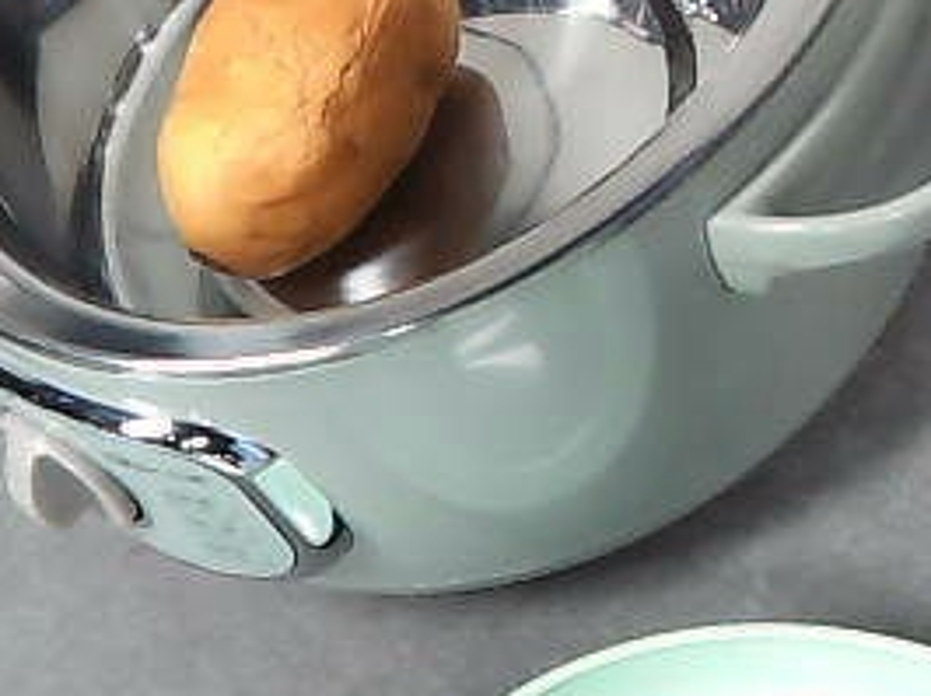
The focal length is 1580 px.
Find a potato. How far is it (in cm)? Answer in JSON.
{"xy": [320, 61], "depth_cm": 36.4}
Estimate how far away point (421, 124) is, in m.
0.389
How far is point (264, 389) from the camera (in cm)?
30.0
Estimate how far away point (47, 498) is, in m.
0.358
